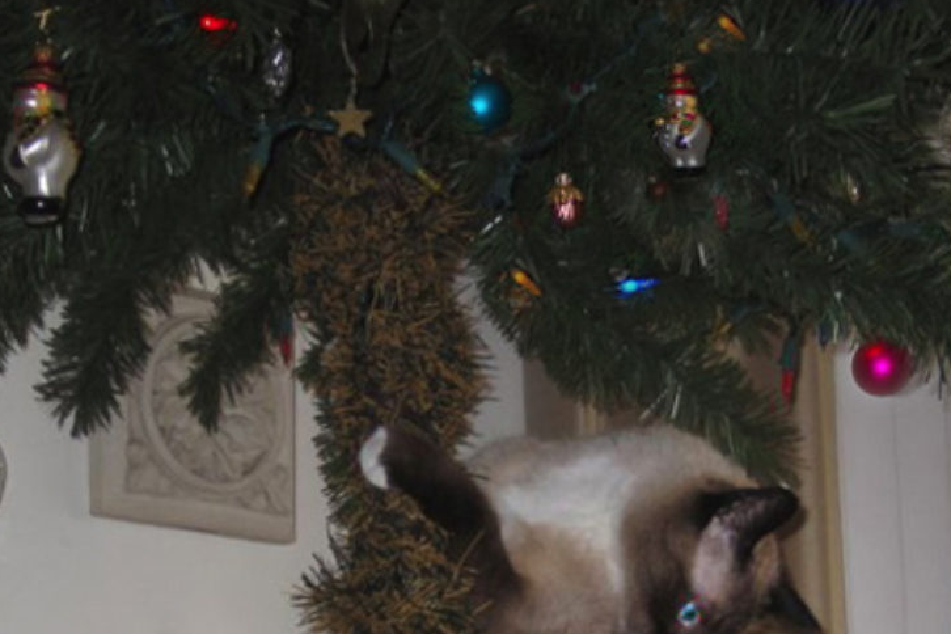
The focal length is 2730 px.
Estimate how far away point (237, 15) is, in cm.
154.5
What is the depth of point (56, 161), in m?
1.56
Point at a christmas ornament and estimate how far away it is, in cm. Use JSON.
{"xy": [41, 140], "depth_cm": 155.0}
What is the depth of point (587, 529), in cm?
183.1
